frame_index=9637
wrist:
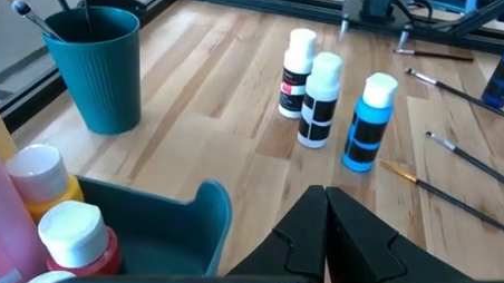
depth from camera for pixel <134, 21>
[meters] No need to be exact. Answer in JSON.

{"estimate_m": 0.35}

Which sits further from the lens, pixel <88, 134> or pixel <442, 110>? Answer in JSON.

{"estimate": "pixel <442, 110>"}

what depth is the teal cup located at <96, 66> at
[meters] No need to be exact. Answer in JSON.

{"estimate_m": 0.33}

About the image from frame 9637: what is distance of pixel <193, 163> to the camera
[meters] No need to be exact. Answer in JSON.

{"estimate_m": 0.36}

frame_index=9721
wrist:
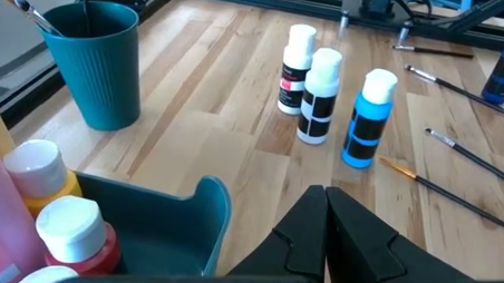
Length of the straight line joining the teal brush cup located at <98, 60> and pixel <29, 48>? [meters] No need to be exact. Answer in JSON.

{"estimate_m": 2.26}

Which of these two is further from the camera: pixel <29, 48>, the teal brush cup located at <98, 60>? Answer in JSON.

{"estimate": "pixel <29, 48>"}

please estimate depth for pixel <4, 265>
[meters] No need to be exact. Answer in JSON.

{"estimate_m": 0.18}

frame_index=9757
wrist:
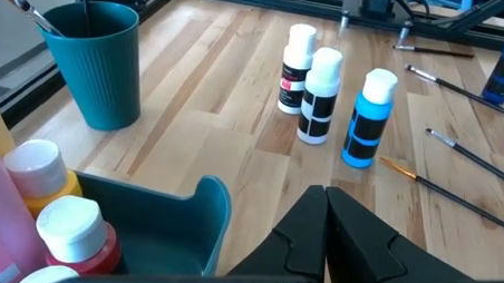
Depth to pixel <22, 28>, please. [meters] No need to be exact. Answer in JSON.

{"estimate_m": 2.41}

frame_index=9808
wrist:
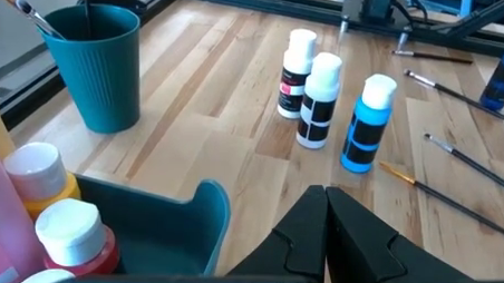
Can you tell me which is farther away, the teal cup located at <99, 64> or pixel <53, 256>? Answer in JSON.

{"estimate": "teal cup located at <99, 64>"}

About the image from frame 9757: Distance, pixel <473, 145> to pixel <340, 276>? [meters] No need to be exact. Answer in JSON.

{"estimate_m": 0.39}

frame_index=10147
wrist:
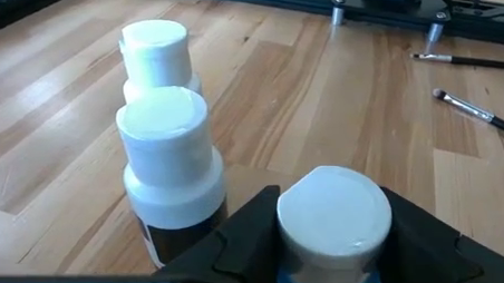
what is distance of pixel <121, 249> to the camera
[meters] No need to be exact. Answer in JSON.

{"estimate_m": 0.19}

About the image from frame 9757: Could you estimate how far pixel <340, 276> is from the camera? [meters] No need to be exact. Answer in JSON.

{"estimate_m": 0.08}

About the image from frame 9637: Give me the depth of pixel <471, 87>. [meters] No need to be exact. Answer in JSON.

{"estimate_m": 0.50}

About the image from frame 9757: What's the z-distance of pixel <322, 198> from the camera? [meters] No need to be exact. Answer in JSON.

{"estimate_m": 0.09}

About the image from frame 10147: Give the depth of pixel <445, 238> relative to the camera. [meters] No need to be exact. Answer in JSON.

{"estimate_m": 0.07}

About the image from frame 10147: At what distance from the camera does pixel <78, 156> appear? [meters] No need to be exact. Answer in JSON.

{"estimate_m": 0.24}

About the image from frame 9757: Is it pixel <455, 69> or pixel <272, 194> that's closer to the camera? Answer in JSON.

{"estimate": "pixel <272, 194>"}

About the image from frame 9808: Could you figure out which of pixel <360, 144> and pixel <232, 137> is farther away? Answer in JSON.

{"estimate": "pixel <232, 137>"}

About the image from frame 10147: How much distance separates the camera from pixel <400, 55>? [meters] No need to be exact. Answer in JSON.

{"estimate_m": 0.34}

